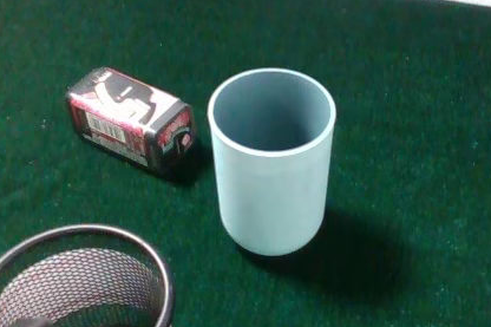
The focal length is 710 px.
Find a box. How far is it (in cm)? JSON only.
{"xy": [133, 119], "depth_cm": 47.9}
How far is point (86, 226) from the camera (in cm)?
34.7
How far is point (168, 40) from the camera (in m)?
0.607
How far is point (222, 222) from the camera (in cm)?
47.7
